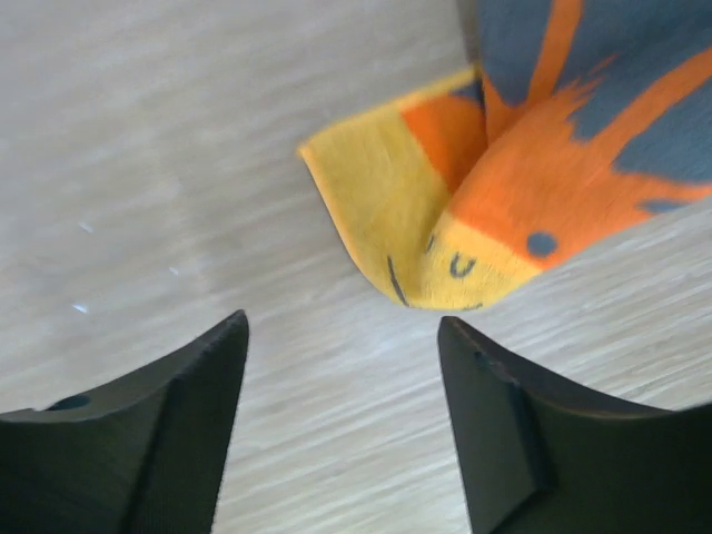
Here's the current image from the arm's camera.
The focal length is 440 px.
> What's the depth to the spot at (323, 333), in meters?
0.294 m from the camera.
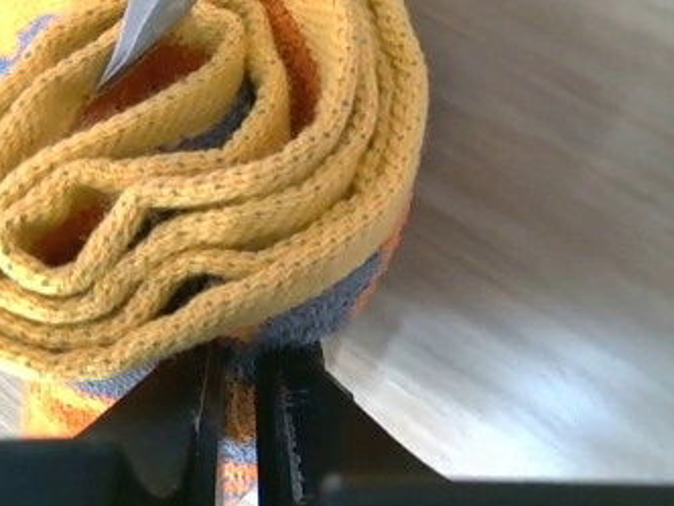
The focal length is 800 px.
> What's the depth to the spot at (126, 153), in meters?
0.094 m from the camera.
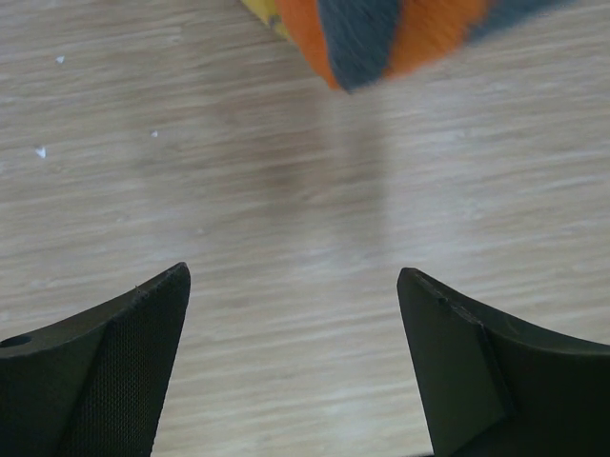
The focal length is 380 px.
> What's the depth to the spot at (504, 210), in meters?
0.234 m from the camera.
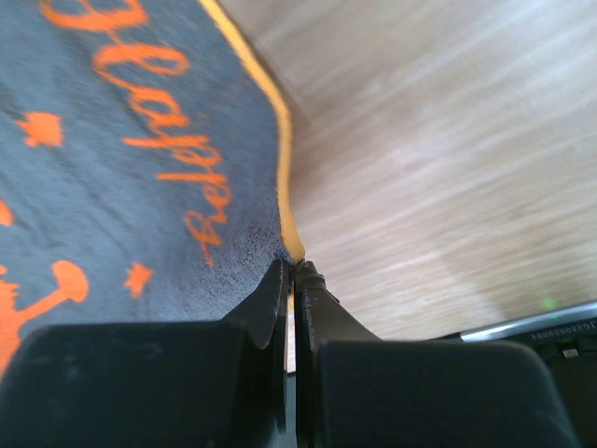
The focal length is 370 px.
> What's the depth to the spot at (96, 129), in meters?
0.219 m from the camera.
